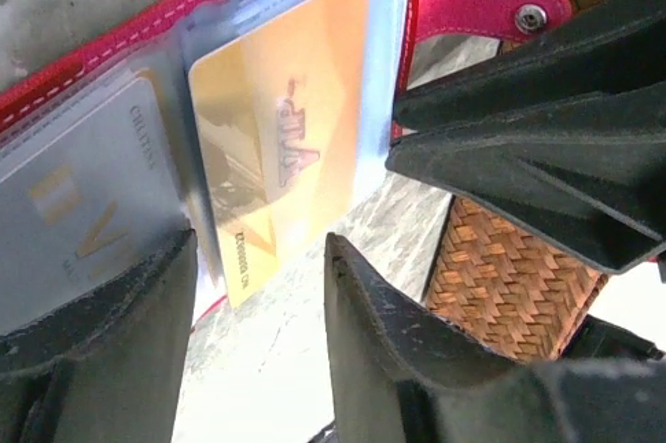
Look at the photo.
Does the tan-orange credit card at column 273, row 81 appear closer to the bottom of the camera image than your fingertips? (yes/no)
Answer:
no
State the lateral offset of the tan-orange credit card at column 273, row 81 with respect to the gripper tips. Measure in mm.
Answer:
right 4 millimeters
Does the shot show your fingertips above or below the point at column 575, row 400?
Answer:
above
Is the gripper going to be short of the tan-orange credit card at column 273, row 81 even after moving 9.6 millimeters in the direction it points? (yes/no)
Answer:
yes
